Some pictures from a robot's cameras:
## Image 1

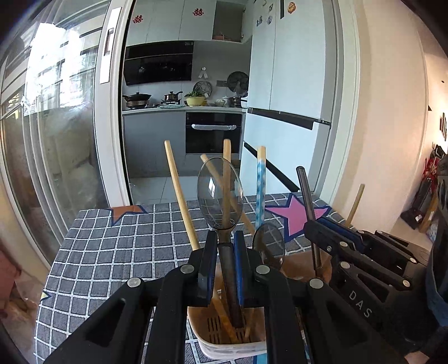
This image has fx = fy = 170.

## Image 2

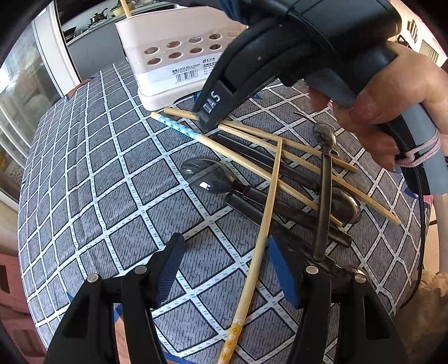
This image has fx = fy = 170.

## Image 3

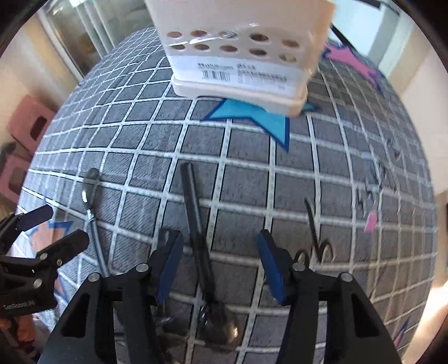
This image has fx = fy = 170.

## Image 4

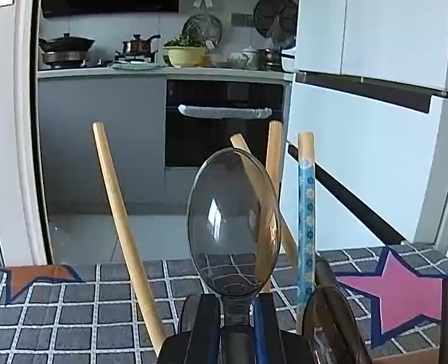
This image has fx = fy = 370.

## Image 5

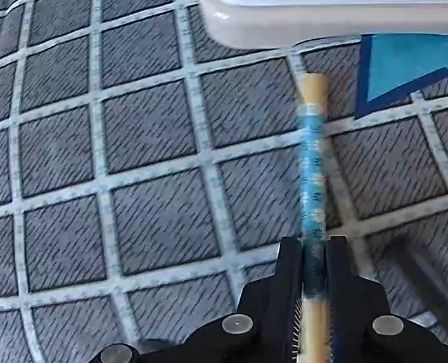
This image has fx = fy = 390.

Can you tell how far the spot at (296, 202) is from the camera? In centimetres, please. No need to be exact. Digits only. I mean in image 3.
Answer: 13
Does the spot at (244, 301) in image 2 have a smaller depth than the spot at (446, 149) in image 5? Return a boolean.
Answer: True
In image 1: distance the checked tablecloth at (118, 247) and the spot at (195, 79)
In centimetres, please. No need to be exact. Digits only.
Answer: 219
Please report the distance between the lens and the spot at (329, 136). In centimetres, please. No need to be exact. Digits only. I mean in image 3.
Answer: 15
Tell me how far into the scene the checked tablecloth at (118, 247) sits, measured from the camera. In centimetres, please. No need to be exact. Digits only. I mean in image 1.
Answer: 30
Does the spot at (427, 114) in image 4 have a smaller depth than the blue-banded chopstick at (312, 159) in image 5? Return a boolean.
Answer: False
